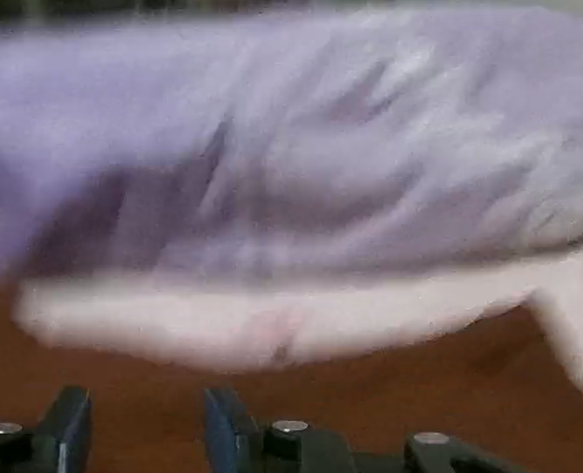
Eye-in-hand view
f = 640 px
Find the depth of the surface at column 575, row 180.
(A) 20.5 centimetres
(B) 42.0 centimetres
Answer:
(B) 42.0 centimetres
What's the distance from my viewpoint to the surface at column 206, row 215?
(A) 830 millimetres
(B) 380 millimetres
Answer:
(B) 380 millimetres
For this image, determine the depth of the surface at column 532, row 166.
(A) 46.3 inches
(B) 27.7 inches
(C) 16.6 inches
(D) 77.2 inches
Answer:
(C) 16.6 inches
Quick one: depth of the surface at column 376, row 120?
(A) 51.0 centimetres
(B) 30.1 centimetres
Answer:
(A) 51.0 centimetres
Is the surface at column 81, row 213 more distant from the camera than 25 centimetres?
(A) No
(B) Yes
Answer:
(B) Yes
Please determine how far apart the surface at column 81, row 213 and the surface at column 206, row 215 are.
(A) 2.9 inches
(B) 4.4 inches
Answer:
(A) 2.9 inches
